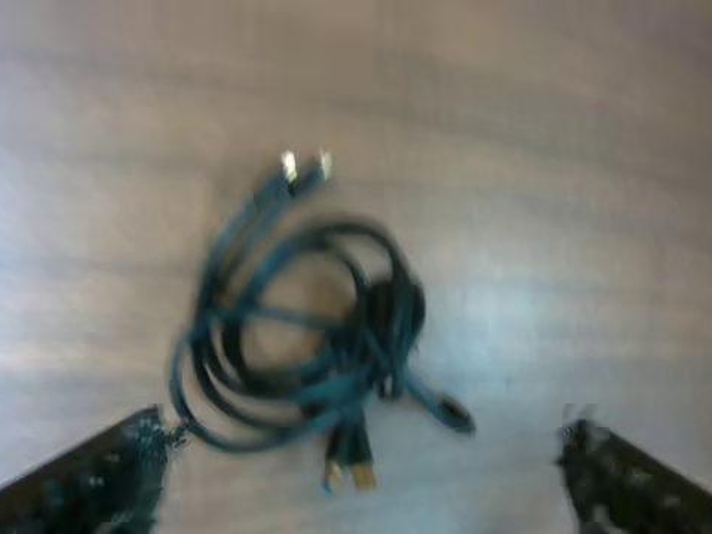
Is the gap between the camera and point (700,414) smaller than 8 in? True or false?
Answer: False.
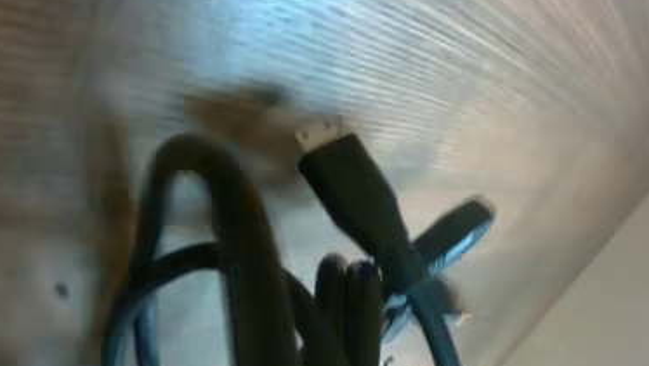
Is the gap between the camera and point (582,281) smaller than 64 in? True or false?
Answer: True.
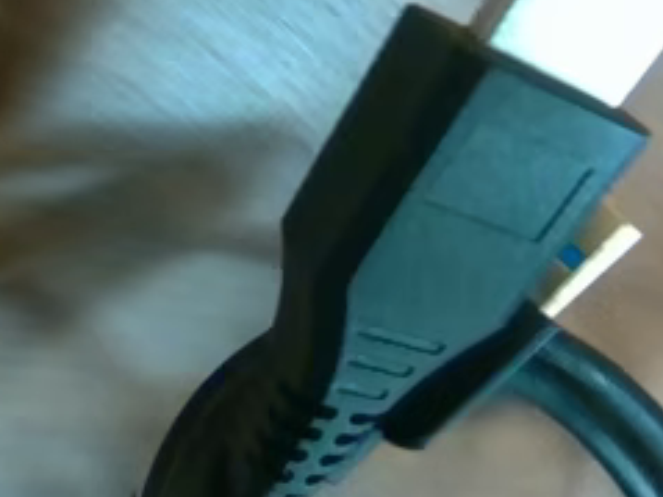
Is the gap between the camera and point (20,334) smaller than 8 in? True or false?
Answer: True.
